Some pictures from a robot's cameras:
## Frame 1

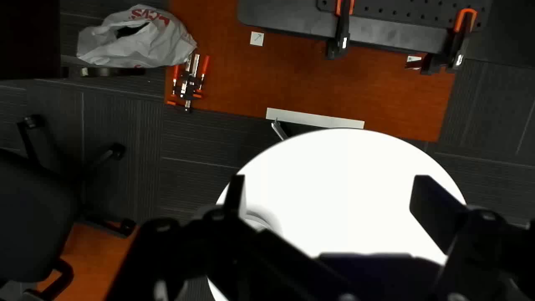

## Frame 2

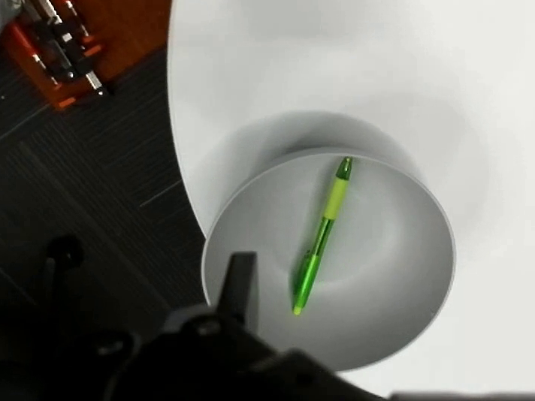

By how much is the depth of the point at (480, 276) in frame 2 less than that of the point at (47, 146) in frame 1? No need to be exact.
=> 0.9 metres
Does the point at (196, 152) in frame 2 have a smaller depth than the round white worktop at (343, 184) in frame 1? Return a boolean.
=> true
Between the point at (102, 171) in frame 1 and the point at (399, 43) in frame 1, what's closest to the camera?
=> the point at (399, 43) in frame 1
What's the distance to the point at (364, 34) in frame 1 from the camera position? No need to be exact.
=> roughly 0.6 metres
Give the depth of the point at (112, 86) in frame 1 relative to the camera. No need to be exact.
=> roughly 1.3 metres
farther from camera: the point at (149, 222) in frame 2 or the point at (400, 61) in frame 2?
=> the point at (149, 222) in frame 2
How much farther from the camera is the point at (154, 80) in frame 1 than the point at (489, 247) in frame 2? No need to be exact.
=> 0.9 metres
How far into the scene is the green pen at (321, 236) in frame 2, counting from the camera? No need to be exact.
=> roughly 0.4 metres
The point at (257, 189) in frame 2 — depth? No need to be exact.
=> roughly 0.4 metres
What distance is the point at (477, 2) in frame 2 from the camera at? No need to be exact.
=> roughly 0.4 metres
